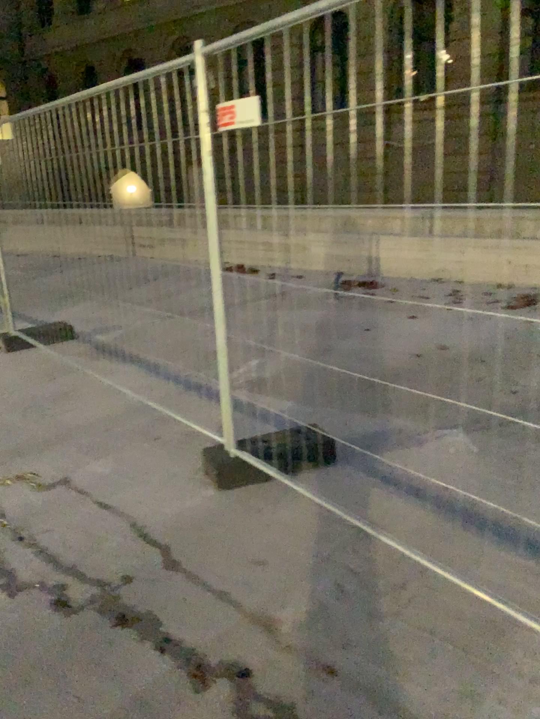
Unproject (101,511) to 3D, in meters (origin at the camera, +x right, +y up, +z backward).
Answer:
(-0.78, -0.74, -2.74)

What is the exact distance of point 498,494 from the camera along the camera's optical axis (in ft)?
8.82

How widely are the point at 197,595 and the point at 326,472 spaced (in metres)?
0.74

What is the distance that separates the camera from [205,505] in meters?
2.76

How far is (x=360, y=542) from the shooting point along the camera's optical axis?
7.87 ft

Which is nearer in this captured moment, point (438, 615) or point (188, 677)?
point (188, 677)

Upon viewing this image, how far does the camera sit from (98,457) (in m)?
3.28

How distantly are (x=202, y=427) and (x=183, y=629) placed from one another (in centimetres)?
162

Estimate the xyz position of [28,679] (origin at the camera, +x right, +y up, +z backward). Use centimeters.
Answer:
(-74, -101, -183)

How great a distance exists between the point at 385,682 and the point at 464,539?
0.79 metres

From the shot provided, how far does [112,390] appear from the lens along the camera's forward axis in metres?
4.28

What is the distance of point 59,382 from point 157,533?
235 cm

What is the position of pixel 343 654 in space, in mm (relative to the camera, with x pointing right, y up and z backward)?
(233, -951, -1855)

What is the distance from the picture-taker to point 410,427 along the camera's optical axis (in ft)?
11.3

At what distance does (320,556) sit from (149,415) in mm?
1796

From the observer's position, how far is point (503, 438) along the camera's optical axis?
127 inches

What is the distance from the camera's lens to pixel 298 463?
267 centimetres

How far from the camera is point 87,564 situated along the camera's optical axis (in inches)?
93.0

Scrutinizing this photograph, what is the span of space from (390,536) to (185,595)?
85 centimetres
